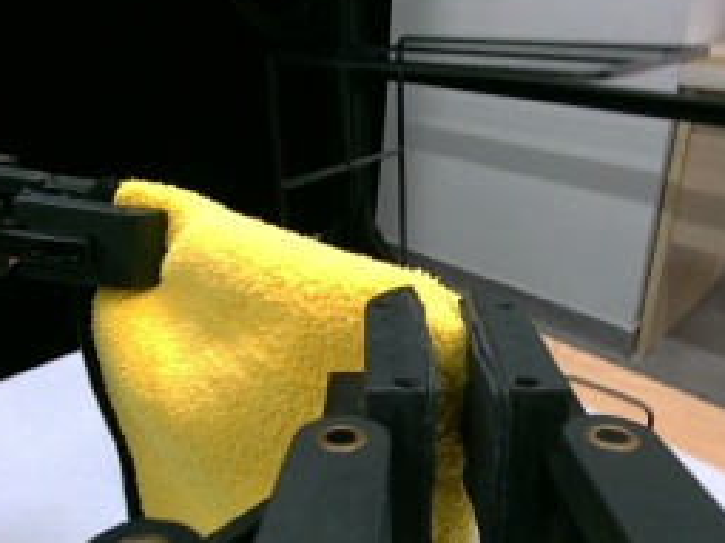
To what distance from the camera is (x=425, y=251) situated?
199.0 centimetres

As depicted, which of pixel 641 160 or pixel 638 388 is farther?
pixel 641 160

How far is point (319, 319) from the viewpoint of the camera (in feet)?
0.401

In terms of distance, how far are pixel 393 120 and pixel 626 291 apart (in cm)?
83.6

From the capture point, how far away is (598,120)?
4.706ft

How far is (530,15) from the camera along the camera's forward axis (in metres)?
1.447

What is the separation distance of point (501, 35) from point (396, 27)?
338 millimetres

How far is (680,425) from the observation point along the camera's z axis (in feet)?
1.527

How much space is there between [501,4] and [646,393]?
1.236 metres

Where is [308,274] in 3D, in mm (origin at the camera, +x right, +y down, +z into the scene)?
(-11, 1, 129)

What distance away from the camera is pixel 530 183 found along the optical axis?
162.3 centimetres

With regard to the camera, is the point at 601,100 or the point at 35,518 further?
the point at 601,100

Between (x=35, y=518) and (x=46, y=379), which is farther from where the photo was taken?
(x=46, y=379)

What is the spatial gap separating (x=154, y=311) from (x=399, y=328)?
0.329ft

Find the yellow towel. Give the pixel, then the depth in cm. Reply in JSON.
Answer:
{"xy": [251, 371], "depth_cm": 14.1}

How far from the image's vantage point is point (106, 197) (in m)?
0.183

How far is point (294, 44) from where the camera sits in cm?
161.4

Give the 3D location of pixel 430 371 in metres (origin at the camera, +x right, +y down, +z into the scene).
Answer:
(0.009, 0.013, 0.082)
